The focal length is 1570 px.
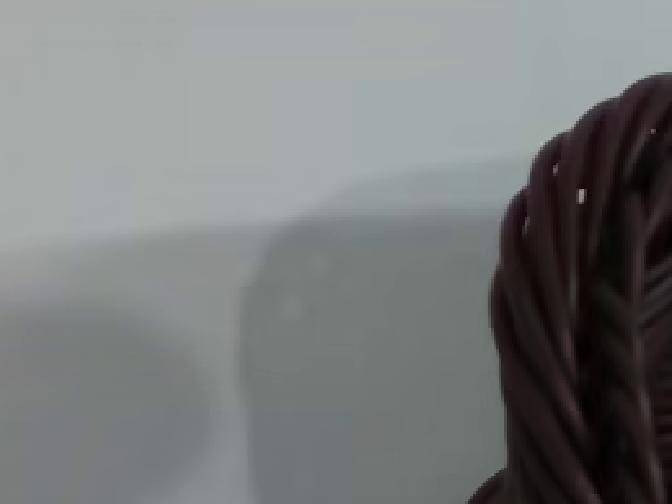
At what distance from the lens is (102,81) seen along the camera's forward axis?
338mm

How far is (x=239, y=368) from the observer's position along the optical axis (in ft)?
1.040

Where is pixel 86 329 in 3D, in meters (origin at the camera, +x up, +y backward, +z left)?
(-0.015, -0.313, 0.050)

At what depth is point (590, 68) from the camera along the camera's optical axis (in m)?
0.372

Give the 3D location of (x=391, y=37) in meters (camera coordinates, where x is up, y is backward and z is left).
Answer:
(0.048, -0.362, -0.013)

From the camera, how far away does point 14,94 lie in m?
0.331

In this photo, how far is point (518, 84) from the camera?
365 millimetres

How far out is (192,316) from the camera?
32.0 centimetres

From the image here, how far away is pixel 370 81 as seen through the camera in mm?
355

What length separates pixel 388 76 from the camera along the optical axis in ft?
1.171

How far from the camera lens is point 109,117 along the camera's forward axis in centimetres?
33.5

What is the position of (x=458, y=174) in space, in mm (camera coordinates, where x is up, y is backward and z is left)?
(17, -350, -27)
